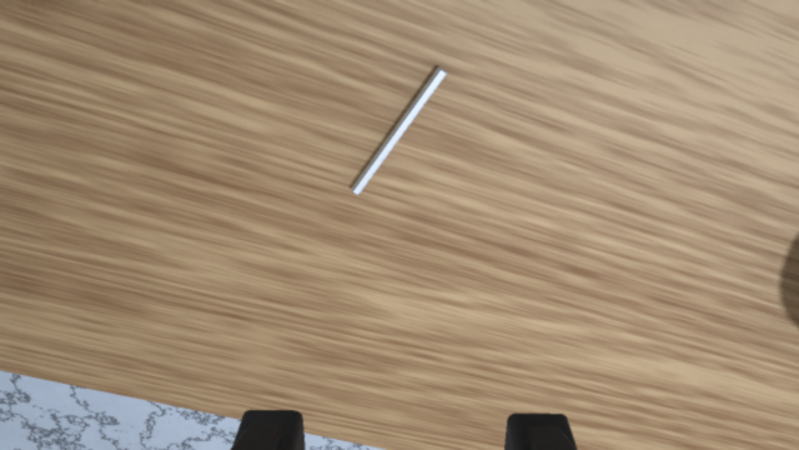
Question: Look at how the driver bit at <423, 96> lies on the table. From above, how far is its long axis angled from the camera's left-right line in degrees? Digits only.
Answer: 57

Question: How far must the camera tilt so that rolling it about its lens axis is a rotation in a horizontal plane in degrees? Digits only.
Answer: 36

